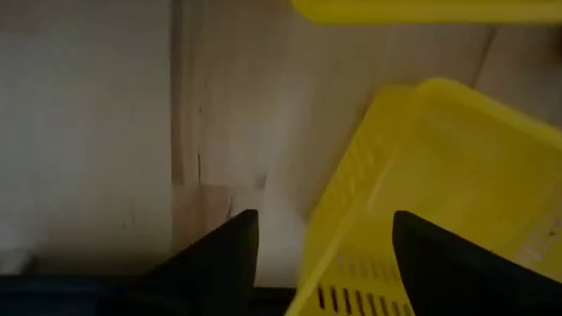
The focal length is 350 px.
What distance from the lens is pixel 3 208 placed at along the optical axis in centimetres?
18.4

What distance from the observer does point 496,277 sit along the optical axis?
6.2cm

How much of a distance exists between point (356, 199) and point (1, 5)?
0.17 m

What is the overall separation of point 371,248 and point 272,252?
2.42 inches

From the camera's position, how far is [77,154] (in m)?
0.18

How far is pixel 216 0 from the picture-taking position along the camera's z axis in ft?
0.50

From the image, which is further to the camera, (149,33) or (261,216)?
(261,216)

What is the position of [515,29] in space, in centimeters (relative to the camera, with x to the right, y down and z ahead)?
(11.7, -6.4, 16.5)

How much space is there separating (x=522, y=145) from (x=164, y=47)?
194 mm

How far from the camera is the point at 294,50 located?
163mm

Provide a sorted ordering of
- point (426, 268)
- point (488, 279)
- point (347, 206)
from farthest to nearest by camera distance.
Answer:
1. point (347, 206)
2. point (426, 268)
3. point (488, 279)

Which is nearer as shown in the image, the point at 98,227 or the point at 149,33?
the point at 149,33

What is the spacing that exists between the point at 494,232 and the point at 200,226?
0.604ft

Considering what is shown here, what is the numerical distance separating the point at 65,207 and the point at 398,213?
0.566ft

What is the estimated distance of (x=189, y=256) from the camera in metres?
0.07

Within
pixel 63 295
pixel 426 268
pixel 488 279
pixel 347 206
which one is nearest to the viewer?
pixel 488 279

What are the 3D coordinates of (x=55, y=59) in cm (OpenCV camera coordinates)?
(-9.8, -4.3, 15.6)

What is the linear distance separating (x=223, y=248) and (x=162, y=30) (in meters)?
0.12

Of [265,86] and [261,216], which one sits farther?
[261,216]

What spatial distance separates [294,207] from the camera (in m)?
0.20

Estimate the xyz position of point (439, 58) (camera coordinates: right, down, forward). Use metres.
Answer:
(0.080, -0.050, 0.170)

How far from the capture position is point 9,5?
0.480ft

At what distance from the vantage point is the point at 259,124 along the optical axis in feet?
0.58
